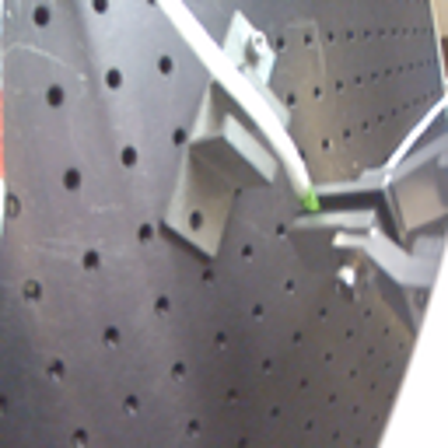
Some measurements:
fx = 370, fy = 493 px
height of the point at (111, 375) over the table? 0.0 centimeters
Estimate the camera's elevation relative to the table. 14.0 centimeters
